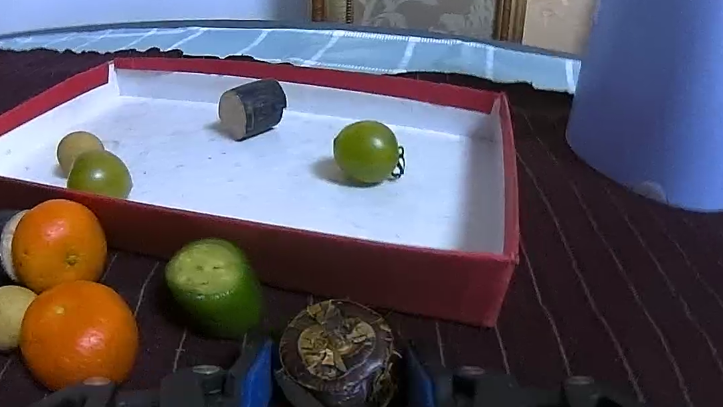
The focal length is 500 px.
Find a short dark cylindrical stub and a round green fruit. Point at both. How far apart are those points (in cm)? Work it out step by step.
Short dark cylindrical stub: at (253, 109), depth ≈ 30.1 cm
Round green fruit: at (365, 150), depth ≈ 25.3 cm
Difference across the image ≈ 7.5 cm
Depth difference = 30.1 − 25.3 = 4.8 cm
Distance = √(difference across the image² + depth difference²) = √(7.5² + 4.8²) = 8.9 cm
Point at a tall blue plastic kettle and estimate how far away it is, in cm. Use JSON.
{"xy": [689, 36], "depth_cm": 22.8}
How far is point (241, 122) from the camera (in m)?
0.305
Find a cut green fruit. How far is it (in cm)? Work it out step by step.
Location: (215, 286)
Edges: (183, 311), (251, 266)
Size in pixels = √((251 − 183)² + (311 − 266)²) = 82 px
Actual size ≈ 3.0 cm
Depth = focal length × actual size ÷ size in pixels = 500 × 3.0 ÷ 82 = 18.3 cm
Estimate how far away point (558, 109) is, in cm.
38.9
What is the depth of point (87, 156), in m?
0.231
